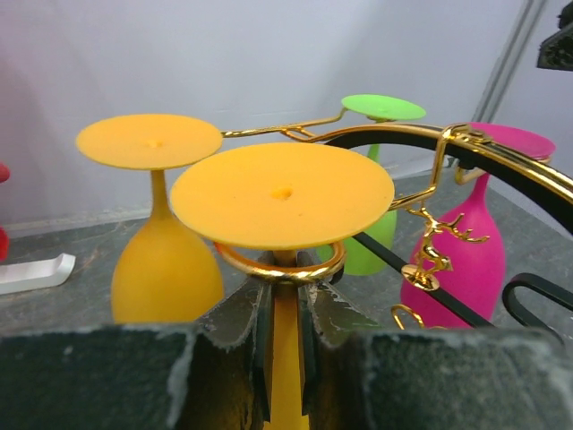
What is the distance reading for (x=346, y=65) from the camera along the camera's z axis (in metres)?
0.547

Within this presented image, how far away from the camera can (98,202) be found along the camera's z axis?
1.675 ft

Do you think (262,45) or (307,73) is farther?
(307,73)

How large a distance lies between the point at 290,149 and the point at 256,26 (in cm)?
38.7

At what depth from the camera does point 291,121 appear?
0.561 metres

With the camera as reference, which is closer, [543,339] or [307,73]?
[543,339]

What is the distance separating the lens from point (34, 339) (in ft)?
0.109

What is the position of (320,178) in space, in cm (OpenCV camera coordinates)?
(1.0, -1.3, 12.4)

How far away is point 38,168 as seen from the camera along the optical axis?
0.453 metres

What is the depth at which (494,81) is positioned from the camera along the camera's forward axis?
0.728m

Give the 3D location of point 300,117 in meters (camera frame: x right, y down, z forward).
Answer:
(0.013, -0.156, 0.564)

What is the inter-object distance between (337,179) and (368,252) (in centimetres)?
24.4

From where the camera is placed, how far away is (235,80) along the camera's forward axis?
487 millimetres

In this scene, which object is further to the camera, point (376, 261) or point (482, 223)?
point (376, 261)

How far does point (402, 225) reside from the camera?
604 mm

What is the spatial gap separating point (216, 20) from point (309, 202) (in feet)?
1.364
